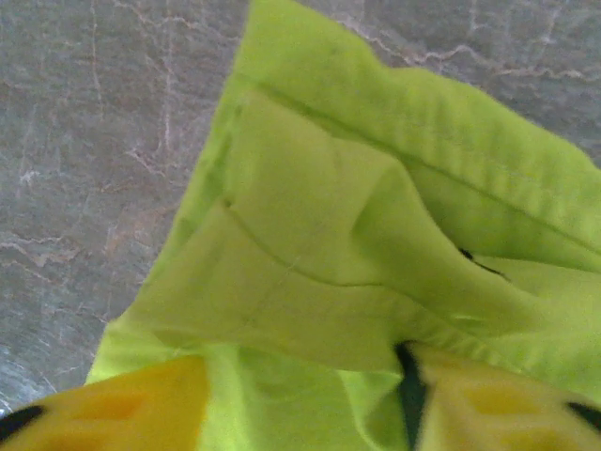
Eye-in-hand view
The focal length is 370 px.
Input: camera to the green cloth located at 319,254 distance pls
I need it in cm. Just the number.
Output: 8.2
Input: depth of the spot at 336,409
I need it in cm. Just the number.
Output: 9.6
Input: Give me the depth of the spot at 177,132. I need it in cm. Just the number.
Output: 9.3
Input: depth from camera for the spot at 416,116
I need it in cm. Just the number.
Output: 8.0
